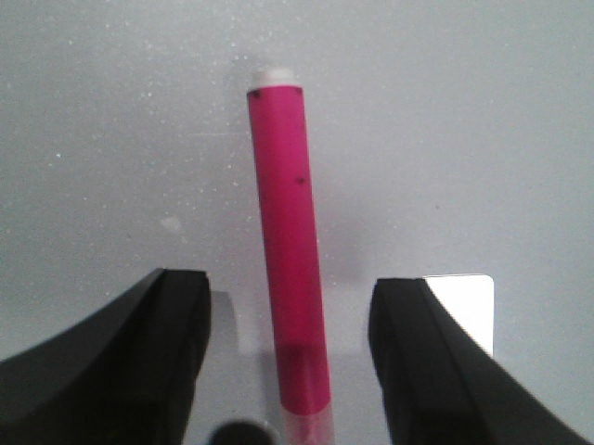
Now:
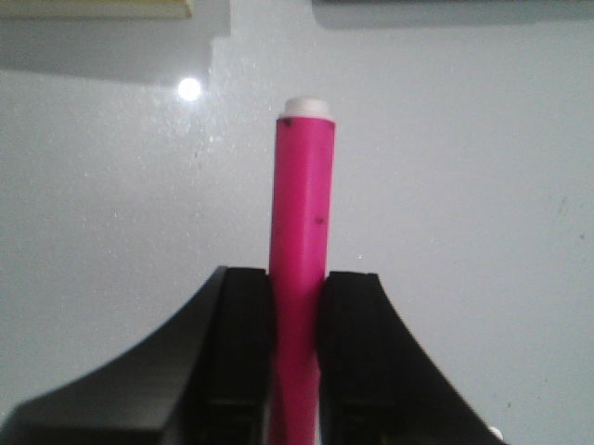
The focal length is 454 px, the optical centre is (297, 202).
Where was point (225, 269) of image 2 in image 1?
on the gripper
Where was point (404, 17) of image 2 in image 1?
out of view
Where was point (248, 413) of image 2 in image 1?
on the gripper
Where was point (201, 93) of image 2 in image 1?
out of view
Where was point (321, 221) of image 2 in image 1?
moved
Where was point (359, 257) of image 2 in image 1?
[424, 65]
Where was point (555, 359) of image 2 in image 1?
out of view
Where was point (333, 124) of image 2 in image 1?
moved
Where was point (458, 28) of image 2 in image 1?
out of view
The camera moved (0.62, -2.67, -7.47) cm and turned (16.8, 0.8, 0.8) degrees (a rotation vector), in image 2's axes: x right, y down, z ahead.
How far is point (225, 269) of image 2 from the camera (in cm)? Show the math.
Match in image 1: it moves with the camera, so can't triangulate
Estimated depth ≈ 11.3 cm
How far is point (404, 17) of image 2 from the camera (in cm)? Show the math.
Match in image 1: out of view, so can't triangulate
Estimated depth ≈ 24.5 cm
